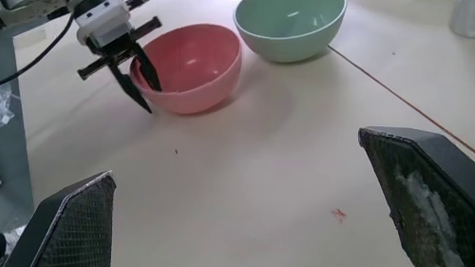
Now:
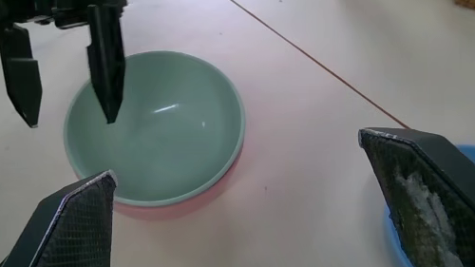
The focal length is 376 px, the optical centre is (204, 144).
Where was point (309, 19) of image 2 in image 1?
[426, 73]
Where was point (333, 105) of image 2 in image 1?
hidden
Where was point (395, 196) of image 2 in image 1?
on the gripper
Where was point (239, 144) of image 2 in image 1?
moved
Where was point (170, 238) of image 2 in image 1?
out of view
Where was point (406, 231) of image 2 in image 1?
on the gripper
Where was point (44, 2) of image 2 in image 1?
moved
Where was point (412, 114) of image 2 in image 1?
out of view
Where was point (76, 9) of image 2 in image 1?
moved
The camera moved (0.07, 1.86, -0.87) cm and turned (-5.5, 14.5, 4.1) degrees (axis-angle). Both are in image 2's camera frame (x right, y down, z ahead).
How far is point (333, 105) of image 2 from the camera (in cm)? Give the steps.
In image 1: hidden, so can't triangulate
Estimated depth ≈ 36.5 cm
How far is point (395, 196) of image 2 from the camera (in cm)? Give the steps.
In image 1: it moves with the camera, so can't triangulate
Estimated depth ≈ 8.5 cm
